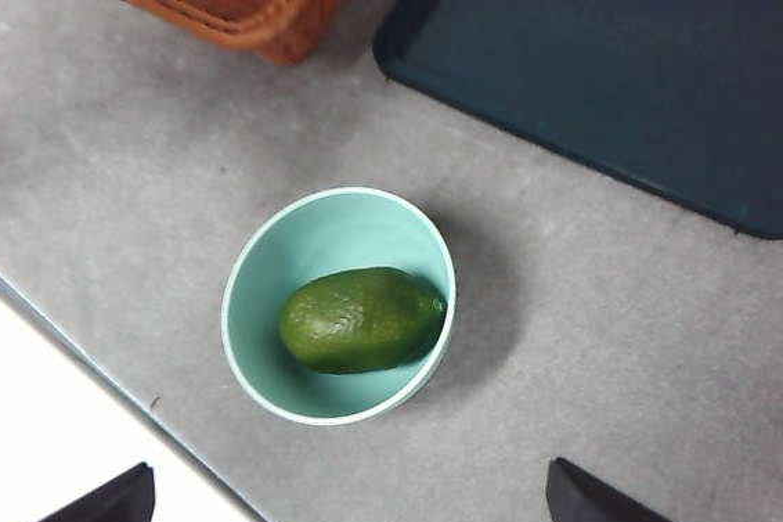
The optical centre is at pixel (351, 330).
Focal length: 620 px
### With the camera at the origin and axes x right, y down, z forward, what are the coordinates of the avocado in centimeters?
(0.4, -0.5, 29.5)

